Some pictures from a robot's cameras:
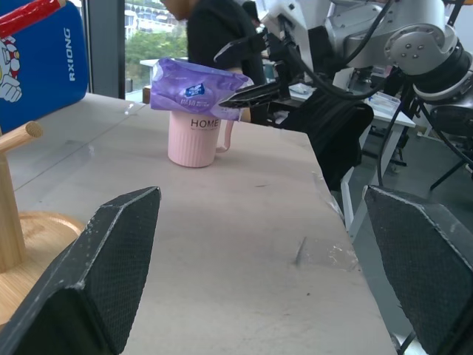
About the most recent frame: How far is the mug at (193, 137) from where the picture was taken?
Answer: about 410 millimeters
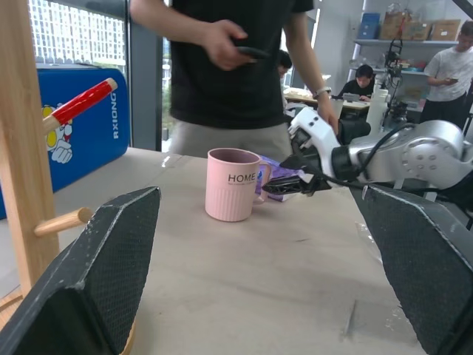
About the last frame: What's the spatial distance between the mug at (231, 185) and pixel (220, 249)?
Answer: about 89 millimeters
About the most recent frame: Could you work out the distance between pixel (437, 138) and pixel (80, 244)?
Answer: about 351 millimeters
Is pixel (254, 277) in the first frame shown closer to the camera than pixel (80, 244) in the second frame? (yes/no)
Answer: no
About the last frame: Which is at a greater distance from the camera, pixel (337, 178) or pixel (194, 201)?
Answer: pixel (194, 201)
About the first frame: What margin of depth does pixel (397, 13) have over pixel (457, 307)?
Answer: about 204 millimeters
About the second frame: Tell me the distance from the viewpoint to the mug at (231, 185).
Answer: about 404 millimeters
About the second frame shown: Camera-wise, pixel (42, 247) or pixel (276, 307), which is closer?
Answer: pixel (42, 247)
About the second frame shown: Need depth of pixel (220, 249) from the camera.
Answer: about 366 millimeters
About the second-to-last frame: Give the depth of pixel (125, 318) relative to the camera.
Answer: about 72 millimeters
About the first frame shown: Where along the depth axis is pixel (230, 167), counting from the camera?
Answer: about 461 millimeters
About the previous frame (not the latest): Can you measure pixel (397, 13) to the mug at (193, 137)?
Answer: about 270 millimeters
